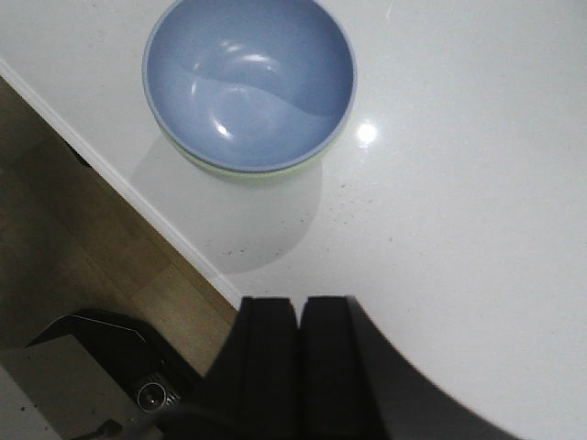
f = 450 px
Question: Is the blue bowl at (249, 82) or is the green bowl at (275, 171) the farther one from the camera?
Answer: That's the blue bowl.

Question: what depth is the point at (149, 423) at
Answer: The depth is 7.3cm.

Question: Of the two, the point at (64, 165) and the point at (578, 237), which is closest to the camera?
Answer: The point at (578, 237), I think.

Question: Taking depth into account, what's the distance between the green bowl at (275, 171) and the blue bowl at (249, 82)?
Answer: Roughly 10.2cm in a straight line.

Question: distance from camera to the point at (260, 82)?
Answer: I'd estimate 34.9cm.

